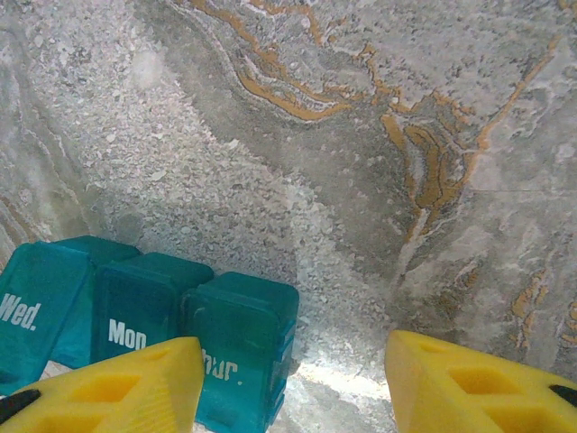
[request] From the camera, how far is point [29, 24]?
a: 0.038 m
b: 0.069 m
c: 0.021 m
d: 0.126 m
[reply] d
[request] Please report the distance between the lens and point [12, 265].
a: 0.446 m
b: 0.217 m
c: 0.105 m
[reply] c
[request] Check which of point [417, 223] and point [41, 40] is farther from the camera.
a: point [41, 40]
b: point [417, 223]
[reply] a
[request] Tell me the distance from the camera to point [471, 133].
a: 0.024 m
b: 0.046 m
c: 0.088 m
d: 0.012 m
[reply] c
